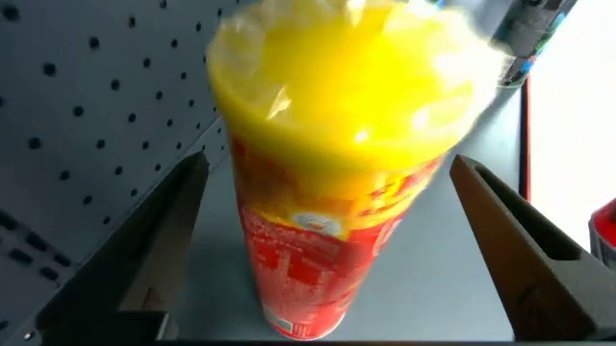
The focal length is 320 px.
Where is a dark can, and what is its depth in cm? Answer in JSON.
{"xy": [535, 17], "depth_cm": 36.7}
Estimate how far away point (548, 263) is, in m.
0.077
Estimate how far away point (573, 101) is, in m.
0.426
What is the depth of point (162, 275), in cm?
8.5
